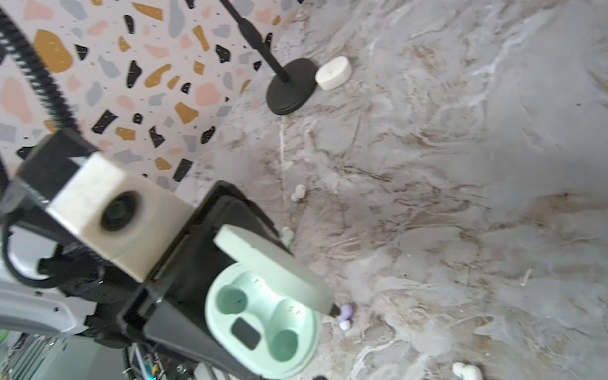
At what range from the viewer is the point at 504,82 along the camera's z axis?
0.423 m

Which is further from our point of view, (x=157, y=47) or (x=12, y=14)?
(x=157, y=47)

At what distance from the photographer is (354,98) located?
0.550 metres

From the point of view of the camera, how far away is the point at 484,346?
315mm

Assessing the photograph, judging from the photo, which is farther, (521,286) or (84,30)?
(84,30)

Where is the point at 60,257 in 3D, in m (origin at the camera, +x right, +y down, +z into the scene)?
(-0.200, 0.052, 0.262)

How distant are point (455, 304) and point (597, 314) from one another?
10.8 centimetres

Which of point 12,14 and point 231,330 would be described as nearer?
point 231,330

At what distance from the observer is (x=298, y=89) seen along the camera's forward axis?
61.4 centimetres

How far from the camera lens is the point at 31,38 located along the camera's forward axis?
0.558 meters

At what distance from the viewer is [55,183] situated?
0.130m

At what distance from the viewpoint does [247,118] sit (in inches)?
27.38

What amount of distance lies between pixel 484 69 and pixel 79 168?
0.468 m

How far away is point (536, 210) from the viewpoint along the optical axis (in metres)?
0.343

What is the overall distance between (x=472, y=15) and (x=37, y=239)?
0.575m

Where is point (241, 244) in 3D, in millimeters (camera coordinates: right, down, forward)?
(-26, 21, 133)

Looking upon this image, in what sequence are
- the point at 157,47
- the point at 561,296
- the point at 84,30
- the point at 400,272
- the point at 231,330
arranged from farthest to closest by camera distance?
1. the point at 157,47
2. the point at 84,30
3. the point at 400,272
4. the point at 561,296
5. the point at 231,330

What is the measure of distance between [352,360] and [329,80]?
0.402m

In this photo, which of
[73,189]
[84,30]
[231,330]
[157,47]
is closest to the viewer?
[73,189]

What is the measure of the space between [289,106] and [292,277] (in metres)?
0.515

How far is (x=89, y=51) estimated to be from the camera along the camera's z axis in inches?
24.16

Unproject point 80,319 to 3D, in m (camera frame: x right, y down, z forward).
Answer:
(-0.277, 0.150, 0.393)

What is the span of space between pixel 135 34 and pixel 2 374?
2.883ft
